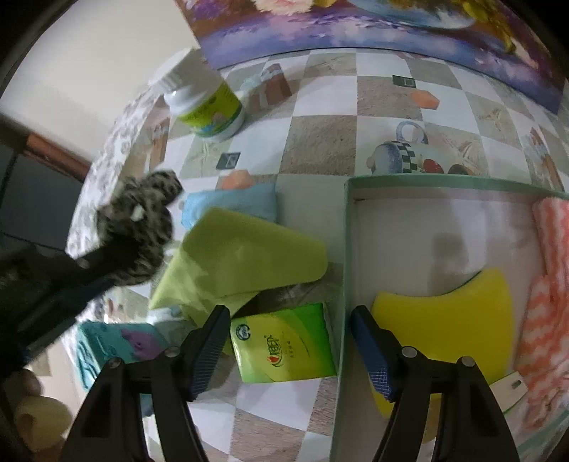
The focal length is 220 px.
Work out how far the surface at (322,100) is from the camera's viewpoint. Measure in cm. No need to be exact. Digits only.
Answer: 18
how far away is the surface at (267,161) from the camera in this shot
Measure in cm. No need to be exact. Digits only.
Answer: 18
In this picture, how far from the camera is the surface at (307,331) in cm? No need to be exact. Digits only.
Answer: 12
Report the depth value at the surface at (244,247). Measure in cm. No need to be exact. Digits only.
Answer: 14
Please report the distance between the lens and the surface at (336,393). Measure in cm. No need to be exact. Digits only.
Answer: 13
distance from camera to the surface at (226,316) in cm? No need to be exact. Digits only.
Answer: 11
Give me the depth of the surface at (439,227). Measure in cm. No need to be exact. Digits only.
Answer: 13
